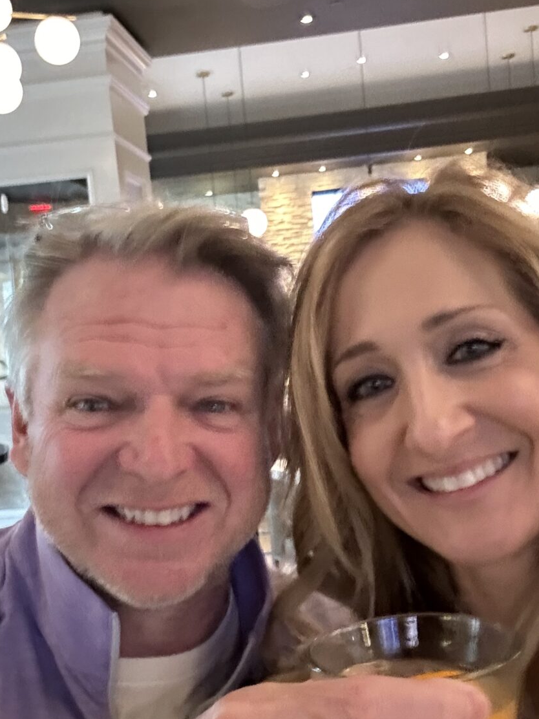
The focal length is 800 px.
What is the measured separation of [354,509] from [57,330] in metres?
0.52

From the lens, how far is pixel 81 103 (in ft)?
14.4

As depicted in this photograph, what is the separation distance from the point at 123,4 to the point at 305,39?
6.94ft

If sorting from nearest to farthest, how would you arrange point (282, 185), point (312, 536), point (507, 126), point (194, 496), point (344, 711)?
point (344, 711) → point (194, 496) → point (312, 536) → point (507, 126) → point (282, 185)

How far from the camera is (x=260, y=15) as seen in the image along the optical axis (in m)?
4.44

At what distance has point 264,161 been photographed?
7.59 meters

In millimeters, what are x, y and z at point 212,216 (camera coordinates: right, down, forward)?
(-86, -214, 1205)

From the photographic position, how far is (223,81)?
676cm

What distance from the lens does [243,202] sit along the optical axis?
9104mm

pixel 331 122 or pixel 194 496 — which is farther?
pixel 331 122

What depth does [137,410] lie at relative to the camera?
110 cm

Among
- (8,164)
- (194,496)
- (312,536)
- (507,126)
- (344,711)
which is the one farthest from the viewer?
(507,126)

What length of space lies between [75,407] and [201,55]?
17.8ft

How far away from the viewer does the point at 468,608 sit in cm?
121

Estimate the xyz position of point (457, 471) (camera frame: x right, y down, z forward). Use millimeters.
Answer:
(240, 142, 1024)

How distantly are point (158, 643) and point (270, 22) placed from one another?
412 cm

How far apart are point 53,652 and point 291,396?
0.49 meters

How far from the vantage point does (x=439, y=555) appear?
4.02 feet

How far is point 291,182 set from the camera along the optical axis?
29.0 ft

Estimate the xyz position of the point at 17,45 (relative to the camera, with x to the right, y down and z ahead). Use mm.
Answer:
(-1354, -1680, 4319)

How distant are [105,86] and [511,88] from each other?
4371 millimetres

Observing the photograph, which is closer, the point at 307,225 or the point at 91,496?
the point at 91,496

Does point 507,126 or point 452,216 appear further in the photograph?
point 507,126
